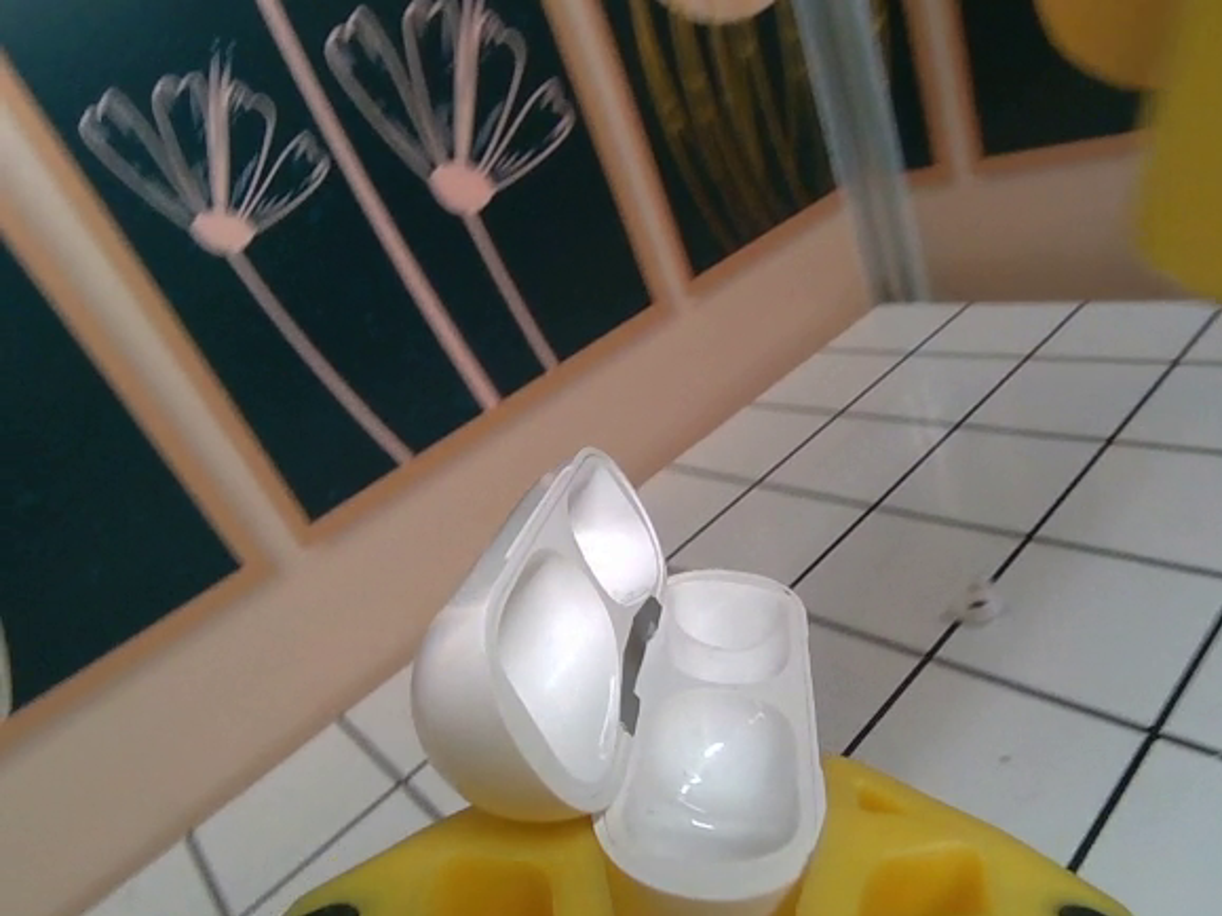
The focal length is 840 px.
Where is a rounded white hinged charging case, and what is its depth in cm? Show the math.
Pixel: (686, 748)
Edge pixels: (469, 579), (817, 833)
Size in pixels = √((817 - 469)² + (833 - 579)²) = 431 px
Physical size ≈ 3.9 cm
Depth = focal length × physical size / size in pixels = 840 × 3.9 / 431 = 7.6 cm
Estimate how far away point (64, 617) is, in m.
0.428
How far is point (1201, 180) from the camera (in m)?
0.081
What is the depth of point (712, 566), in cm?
52.1
